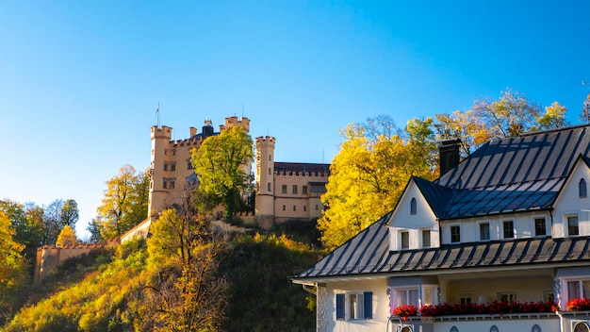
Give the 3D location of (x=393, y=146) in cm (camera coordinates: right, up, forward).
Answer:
(734, 144, 6234)

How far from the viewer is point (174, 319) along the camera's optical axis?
44.1 meters

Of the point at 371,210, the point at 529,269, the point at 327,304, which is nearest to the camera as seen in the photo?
the point at 529,269

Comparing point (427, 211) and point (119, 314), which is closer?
point (427, 211)

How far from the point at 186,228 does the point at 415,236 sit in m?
14.7

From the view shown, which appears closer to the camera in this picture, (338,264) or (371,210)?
(338,264)

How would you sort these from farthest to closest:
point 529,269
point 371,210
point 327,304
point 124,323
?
1. point 124,323
2. point 371,210
3. point 327,304
4. point 529,269

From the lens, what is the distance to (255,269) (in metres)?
74.1

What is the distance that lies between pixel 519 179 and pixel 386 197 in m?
21.8

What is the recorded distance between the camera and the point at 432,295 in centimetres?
3678

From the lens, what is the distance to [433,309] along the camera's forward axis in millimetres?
35969

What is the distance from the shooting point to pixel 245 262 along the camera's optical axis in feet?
247

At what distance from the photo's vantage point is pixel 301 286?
69938 millimetres

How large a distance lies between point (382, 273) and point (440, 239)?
3.02 m

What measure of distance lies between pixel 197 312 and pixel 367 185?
20.4 metres

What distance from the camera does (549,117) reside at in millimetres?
61281

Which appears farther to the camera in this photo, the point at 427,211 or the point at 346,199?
the point at 346,199

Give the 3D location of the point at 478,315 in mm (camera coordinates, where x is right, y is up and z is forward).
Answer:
(7597, -6191, 34656)

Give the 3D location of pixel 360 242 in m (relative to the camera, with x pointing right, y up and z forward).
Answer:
(3.17, -3.72, 40.50)

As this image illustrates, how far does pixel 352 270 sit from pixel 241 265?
122 feet

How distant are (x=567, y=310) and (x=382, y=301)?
29.1ft

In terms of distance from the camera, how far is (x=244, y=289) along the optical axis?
70.6m

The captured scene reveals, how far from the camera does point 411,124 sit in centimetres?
6538
